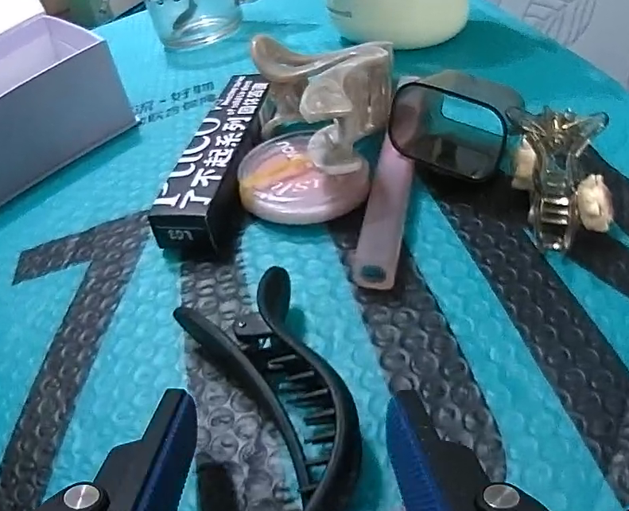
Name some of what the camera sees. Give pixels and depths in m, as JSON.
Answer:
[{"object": "black hair clip", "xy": [293, 445], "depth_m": 0.122}]

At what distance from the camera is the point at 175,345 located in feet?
0.509

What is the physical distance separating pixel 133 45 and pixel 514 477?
432 millimetres

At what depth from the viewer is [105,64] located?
0.244 metres

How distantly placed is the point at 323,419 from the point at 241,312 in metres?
0.050

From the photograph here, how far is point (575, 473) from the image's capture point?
0.101 metres

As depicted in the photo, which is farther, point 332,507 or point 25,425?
point 25,425

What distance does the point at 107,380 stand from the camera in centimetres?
14.8

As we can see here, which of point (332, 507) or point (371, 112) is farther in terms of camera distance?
point (371, 112)

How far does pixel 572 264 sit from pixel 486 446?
0.074 metres

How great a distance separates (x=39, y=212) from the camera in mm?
226

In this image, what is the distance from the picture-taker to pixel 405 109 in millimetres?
187

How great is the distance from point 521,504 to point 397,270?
0.100 metres

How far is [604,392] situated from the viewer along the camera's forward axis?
11.5cm

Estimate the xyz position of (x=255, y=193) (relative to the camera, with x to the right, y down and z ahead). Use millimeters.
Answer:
(-23, -24, 188)

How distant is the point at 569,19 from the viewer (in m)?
0.363

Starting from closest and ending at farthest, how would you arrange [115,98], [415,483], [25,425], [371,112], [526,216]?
[415,483]
[25,425]
[526,216]
[371,112]
[115,98]

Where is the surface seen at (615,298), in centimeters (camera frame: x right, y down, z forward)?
(9.8, 1.3, 13.7)
